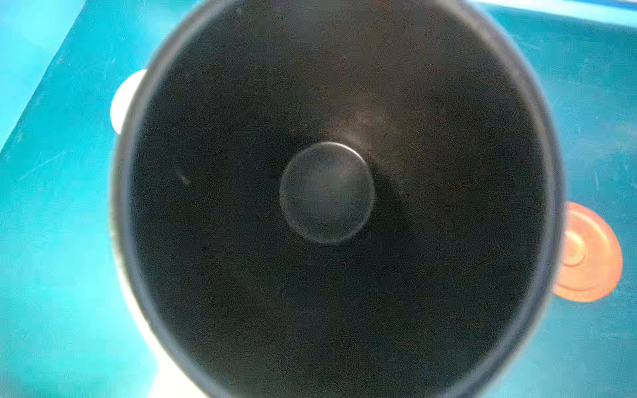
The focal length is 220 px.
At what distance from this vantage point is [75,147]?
1.175 ft

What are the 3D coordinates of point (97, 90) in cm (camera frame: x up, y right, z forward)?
(14.9, -37.8, 37.9)

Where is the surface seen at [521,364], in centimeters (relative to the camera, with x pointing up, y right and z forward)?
(-19.5, 23.1, 25.7)

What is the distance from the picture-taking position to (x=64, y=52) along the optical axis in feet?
1.314

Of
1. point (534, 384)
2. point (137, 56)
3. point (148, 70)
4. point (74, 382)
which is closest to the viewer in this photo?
point (148, 70)

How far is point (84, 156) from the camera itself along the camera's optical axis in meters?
0.354

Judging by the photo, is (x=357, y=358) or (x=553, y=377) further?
(x=553, y=377)

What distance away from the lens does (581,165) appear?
29.9 centimetres

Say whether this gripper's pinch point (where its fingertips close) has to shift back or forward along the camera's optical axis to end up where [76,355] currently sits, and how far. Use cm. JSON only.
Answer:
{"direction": "forward", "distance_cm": 19.8}

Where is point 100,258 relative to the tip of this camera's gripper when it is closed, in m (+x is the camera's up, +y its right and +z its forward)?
(-0.048, -0.311, 0.223)

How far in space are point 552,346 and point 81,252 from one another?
0.621 meters

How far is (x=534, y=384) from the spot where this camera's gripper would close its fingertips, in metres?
0.332

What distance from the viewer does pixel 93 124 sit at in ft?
1.197

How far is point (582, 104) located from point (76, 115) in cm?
78.2

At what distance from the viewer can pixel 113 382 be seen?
0.282 meters

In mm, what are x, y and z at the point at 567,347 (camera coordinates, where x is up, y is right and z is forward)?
(-177, 286, 258)

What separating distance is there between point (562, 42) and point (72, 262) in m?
0.786

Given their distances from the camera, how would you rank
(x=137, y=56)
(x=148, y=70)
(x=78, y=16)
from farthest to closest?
(x=78, y=16), (x=137, y=56), (x=148, y=70)

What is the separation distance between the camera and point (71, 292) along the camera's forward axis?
1.015 feet

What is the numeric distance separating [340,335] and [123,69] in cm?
52.1

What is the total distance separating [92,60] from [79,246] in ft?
0.994

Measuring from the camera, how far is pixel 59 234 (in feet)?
1.078

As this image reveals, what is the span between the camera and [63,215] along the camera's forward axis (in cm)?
33.4

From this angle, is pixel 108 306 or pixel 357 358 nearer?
pixel 357 358

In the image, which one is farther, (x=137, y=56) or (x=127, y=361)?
(x=137, y=56)

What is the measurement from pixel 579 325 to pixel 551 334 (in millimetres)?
34

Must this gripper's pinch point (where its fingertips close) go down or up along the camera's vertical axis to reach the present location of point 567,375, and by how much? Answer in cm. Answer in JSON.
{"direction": "down", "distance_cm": 15.3}
